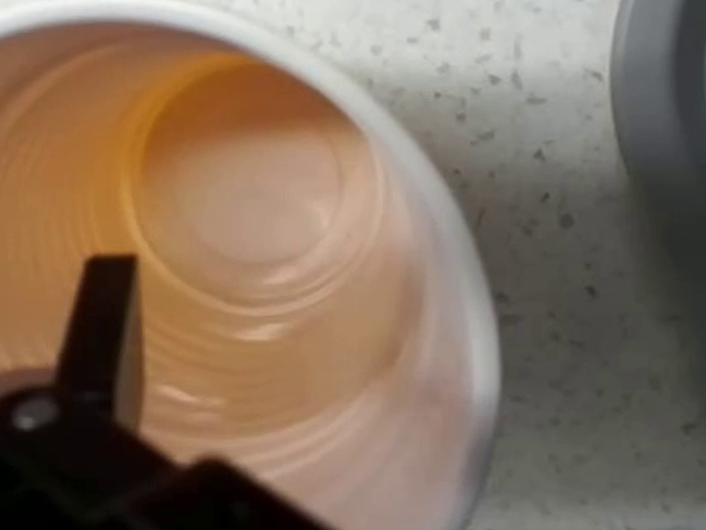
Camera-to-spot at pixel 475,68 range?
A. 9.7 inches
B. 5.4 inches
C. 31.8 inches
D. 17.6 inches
A. 9.7 inches
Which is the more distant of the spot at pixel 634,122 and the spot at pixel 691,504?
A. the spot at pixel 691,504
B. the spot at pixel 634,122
A. the spot at pixel 691,504
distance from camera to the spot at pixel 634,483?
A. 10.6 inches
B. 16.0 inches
A. 10.6 inches
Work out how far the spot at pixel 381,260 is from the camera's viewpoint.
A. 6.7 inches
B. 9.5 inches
B. 9.5 inches
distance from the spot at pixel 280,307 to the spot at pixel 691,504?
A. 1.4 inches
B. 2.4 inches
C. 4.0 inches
C. 4.0 inches
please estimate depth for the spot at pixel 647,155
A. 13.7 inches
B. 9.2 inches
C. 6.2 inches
B. 9.2 inches
